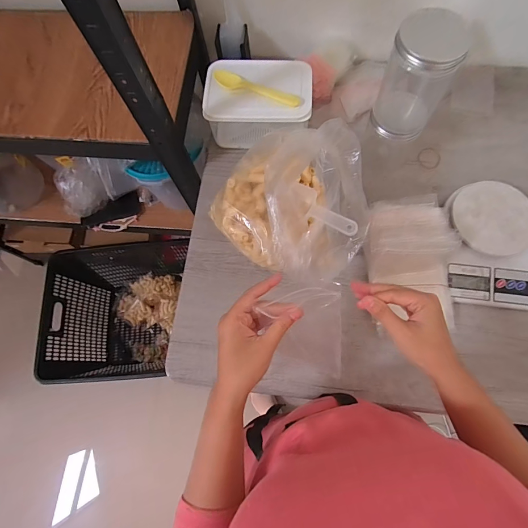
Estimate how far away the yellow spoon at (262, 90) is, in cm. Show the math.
Edges: (213, 75), (299, 106)
Real span parallel to the image plane ≈ 15.7 cm
Apparent span = √((299 - 213)² + (106 - 75)²) = 91 px
Focal length ≈ 320 px
Depth = focal length × real span / apparent span = 320 × 15.7 / 91 = 55.2 cm
